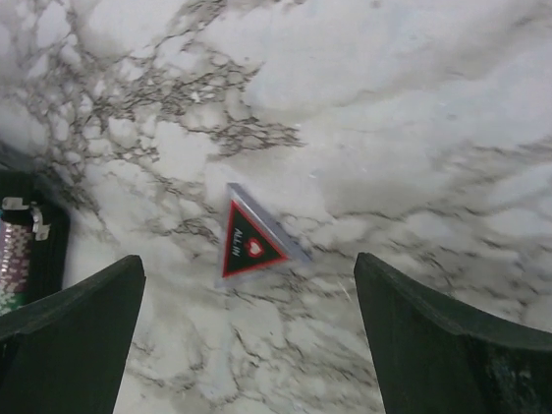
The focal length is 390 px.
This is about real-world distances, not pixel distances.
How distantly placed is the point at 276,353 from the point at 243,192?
0.348ft

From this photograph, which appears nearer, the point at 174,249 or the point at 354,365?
the point at 354,365

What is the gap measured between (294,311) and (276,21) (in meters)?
0.18

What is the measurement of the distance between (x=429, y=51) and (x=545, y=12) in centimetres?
4.6

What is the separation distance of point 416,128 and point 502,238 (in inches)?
2.57

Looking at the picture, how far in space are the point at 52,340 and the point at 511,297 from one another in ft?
0.60

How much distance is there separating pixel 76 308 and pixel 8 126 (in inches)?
16.52

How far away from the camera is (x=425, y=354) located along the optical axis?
0.09 metres

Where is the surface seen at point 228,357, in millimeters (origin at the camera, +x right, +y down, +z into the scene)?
(-33, 106, 268)

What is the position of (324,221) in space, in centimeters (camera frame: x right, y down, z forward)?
(2.8, 0.9, 22.4)

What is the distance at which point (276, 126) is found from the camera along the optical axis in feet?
0.78

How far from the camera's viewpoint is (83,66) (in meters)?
0.34

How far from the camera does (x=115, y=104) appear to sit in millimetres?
316

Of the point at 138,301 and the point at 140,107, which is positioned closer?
the point at 138,301

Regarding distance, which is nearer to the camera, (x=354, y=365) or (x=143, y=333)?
(x=354, y=365)

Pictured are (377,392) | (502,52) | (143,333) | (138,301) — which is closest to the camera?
(138,301)

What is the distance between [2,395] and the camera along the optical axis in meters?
0.07

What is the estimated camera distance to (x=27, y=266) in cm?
34.5

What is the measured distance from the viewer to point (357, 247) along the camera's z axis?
0.704 ft

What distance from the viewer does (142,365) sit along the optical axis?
0.32 metres

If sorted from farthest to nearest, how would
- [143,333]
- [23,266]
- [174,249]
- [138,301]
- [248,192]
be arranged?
[23,266], [143,333], [174,249], [248,192], [138,301]

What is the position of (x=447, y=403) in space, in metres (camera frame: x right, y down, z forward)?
(0.034, 0.039, 0.075)

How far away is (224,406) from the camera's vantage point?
0.895ft
